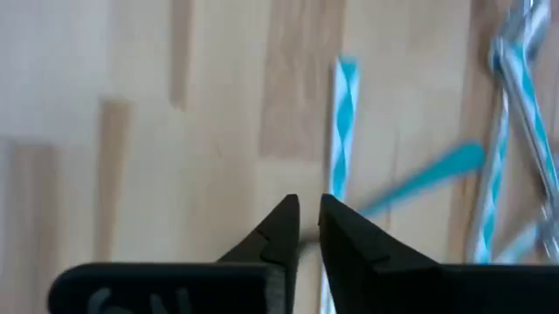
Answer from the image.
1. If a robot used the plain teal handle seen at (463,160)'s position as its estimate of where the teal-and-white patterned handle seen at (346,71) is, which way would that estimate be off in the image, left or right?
Right
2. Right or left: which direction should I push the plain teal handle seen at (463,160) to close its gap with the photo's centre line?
Left
